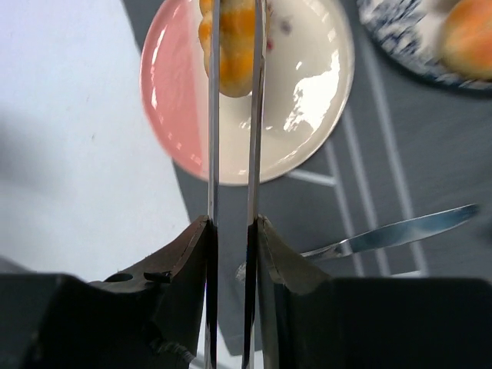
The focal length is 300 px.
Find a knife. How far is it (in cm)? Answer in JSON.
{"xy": [413, 230], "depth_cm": 26.6}
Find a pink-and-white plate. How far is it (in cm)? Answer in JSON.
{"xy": [310, 58], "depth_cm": 27.2}
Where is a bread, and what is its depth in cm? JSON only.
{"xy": [467, 30], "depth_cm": 20.7}
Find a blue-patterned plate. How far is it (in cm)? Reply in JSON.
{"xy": [403, 26], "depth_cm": 24.5}
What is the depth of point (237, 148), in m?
0.301
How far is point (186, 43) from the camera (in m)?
0.303
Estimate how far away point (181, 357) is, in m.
0.083
